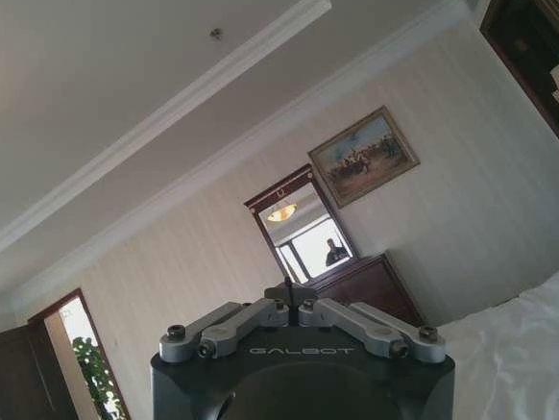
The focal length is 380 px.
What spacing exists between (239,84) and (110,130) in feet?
3.38

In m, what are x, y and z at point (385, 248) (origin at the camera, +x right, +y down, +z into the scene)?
(0.919, 0.334, 3.288)

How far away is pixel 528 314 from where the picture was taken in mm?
1089

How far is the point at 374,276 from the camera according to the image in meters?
2.84

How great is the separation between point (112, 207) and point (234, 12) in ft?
7.52

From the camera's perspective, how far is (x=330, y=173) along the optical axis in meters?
3.46

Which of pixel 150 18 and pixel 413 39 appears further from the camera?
pixel 413 39

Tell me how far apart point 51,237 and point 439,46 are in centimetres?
401.4

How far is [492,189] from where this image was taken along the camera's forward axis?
3052 millimetres

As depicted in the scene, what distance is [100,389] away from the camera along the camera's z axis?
431.7cm

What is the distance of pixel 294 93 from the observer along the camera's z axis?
340.4 cm

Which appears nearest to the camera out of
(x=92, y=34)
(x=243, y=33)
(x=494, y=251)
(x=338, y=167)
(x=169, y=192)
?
(x=92, y=34)

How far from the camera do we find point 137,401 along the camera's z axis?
12.982 feet

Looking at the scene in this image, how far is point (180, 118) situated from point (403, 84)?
194.1 cm

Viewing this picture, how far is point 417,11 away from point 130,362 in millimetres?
4405

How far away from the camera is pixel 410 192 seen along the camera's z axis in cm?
324.9

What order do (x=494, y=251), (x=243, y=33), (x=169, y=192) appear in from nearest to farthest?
(x=243, y=33) → (x=494, y=251) → (x=169, y=192)

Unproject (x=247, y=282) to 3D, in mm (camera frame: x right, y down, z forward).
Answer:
(-314, 702, 3666)

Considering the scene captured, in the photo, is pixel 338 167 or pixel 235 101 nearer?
pixel 235 101

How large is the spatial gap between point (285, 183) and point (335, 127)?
0.69 metres

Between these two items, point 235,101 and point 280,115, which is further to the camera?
point 280,115

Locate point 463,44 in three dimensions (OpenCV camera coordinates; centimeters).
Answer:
(154.0, -138.5, 315.4)

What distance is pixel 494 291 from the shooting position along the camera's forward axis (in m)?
3.02
